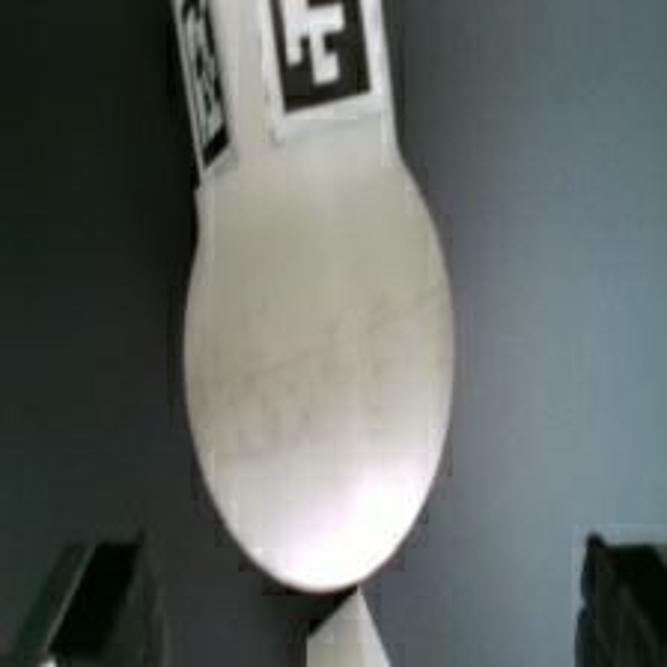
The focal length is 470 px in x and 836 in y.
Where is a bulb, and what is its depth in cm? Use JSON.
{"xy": [320, 337], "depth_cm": 8.0}
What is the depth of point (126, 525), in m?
0.147
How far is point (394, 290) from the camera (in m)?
0.084
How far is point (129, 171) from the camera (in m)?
0.131
